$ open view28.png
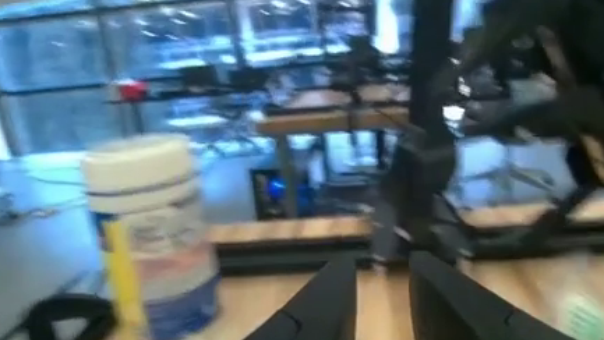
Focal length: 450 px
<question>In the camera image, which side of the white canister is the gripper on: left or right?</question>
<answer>right</answer>
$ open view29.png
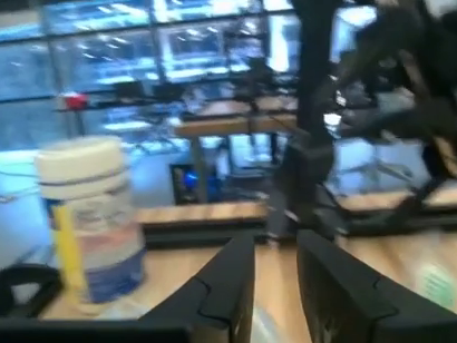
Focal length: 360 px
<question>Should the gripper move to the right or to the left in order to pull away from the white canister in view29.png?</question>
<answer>right</answer>
